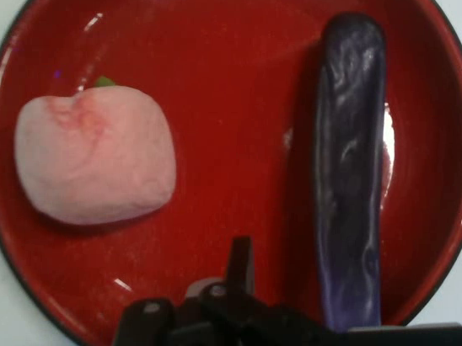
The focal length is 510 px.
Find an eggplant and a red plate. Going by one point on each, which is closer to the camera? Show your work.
Eggplant: pixel (349, 121), depth ≈ 24.4 cm
Red plate: pixel (214, 34), depth ≈ 28.7 cm
Depths: 24.4 < 28.7
Answer: eggplant
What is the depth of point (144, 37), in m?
0.282
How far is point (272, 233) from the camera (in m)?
0.273
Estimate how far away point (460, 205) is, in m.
0.257
